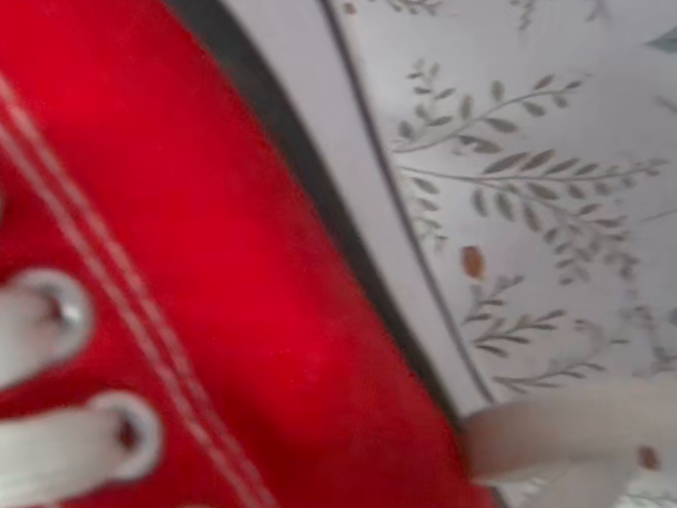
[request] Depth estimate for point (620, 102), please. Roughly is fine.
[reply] The depth is 21 cm.
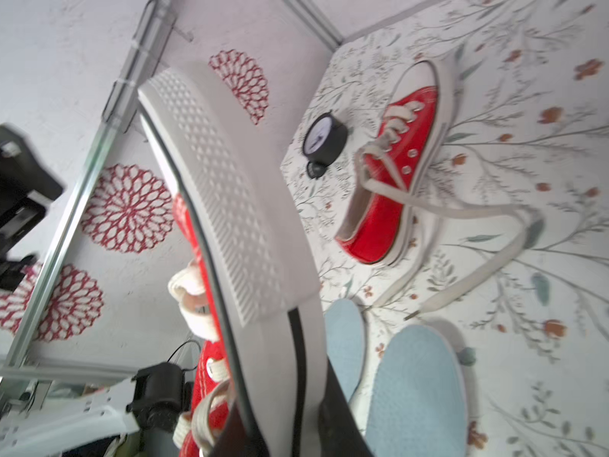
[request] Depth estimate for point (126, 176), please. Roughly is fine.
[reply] The depth is 57 cm.
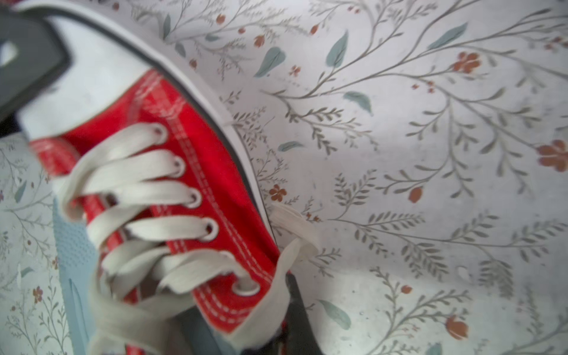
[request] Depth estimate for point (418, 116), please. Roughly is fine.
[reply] The depth is 15 cm.
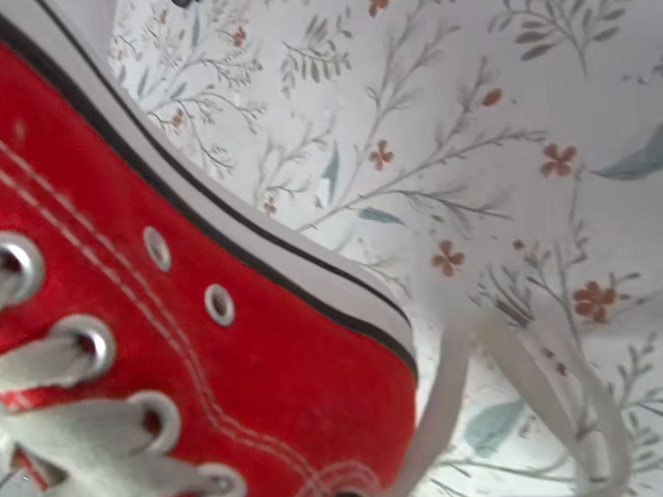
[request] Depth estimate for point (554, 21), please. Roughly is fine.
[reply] The depth is 22 cm.
